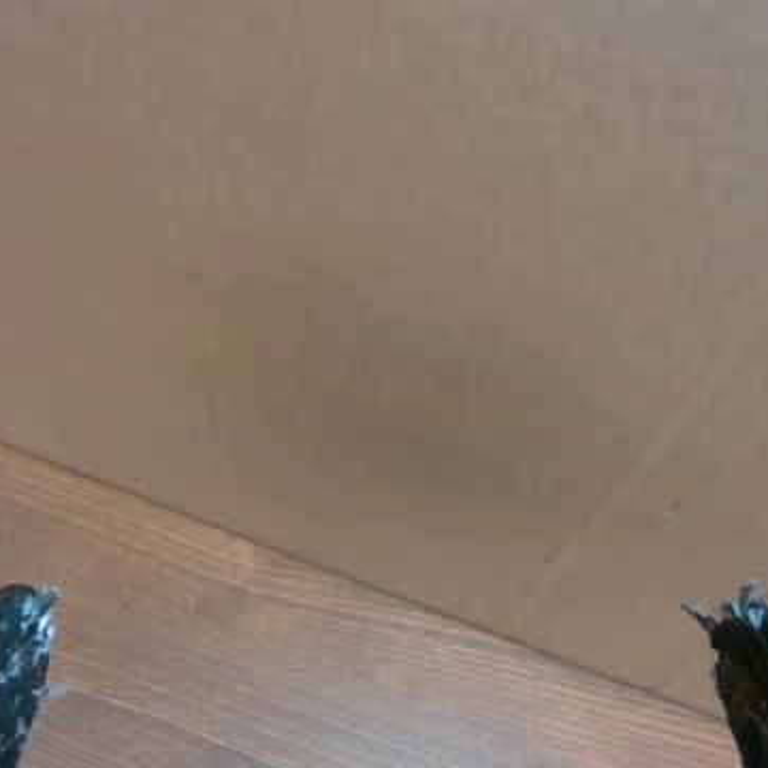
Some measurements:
<question>Sideways distance, fingertips to the plain brown board near (534, 297)? Reply in plain English.</question>
<answer>I need to move sideways to line up with the plain brown board near (534, 297), and the move is 7.8 cm right.</answer>
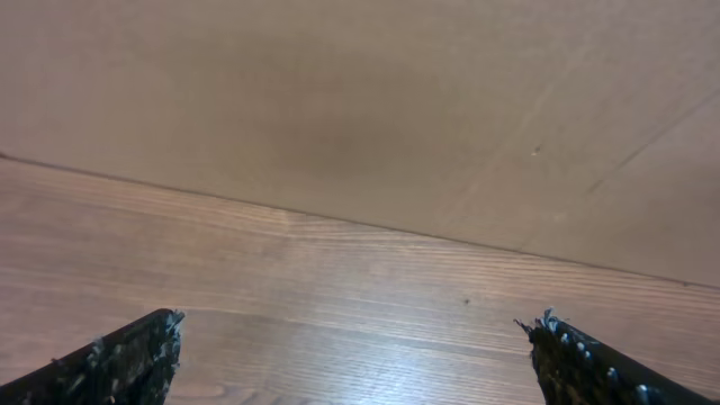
<question>Sideways distance, fingertips to the plain brown board near (433, 117)? Reply in plain English.</question>
<answer>I need to move sideways to line up with the plain brown board near (433, 117), and the move is 7.6 cm right.</answer>
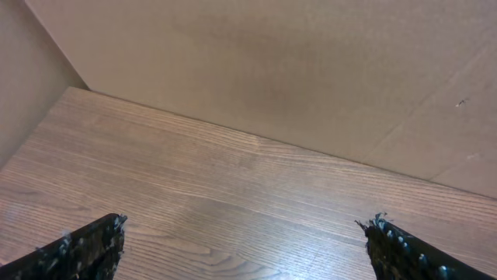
<question>Sideways distance, fingertips to the plain brown board near (311, 73)? Reply in plain English.</question>
<answer>I need to move sideways to line up with the plain brown board near (311, 73), and the move is 9.4 cm right.</answer>
